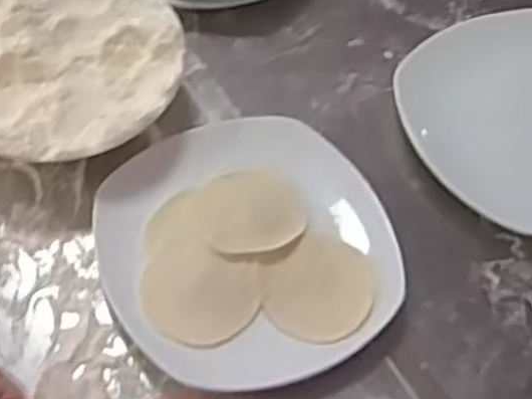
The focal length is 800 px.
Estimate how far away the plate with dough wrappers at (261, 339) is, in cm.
51.6
